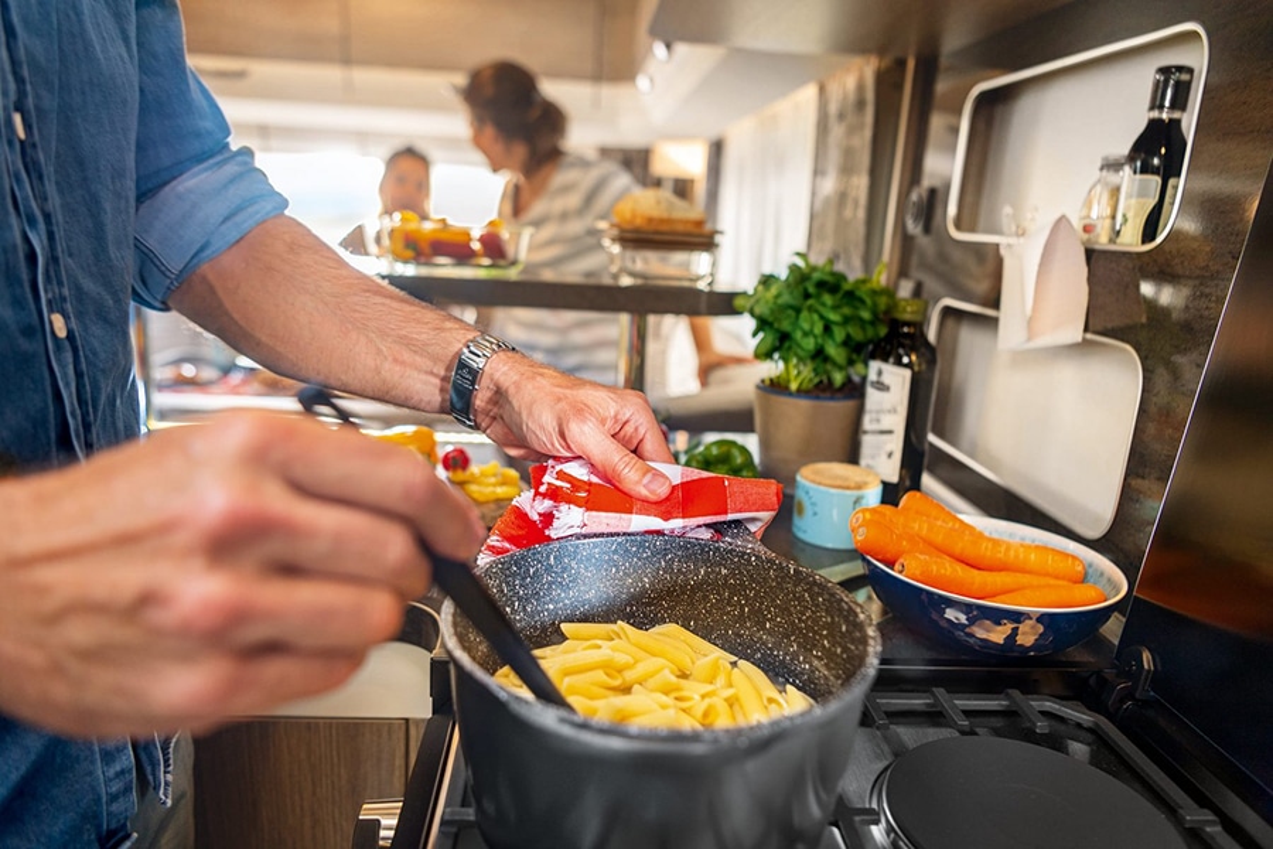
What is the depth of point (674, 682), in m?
0.469
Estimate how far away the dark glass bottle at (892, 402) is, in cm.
103.0
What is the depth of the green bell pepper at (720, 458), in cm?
105.0
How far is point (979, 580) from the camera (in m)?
0.699
